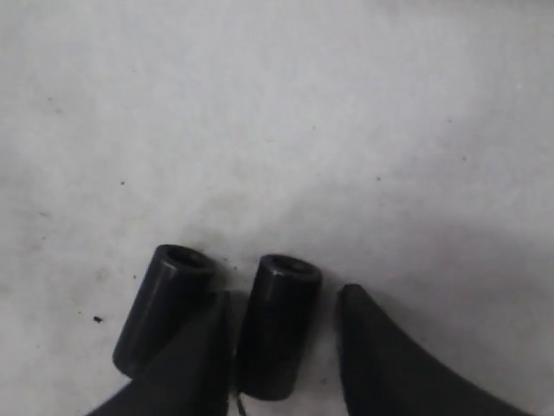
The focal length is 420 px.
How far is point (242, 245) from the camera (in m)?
0.134
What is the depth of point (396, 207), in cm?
12.5
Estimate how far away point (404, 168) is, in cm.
12.4
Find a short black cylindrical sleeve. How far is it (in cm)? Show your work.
Position in the image: (277, 347)
Opposite edges: (255, 397), (295, 258)
Apparent size = √((295 - 255)² + (397 - 258)²) = 145 px
Actual size ≈ 3.9 cm
Depth = focal length × actual size / apparent size = 420 × 3.9 / 145 = 11.3 cm
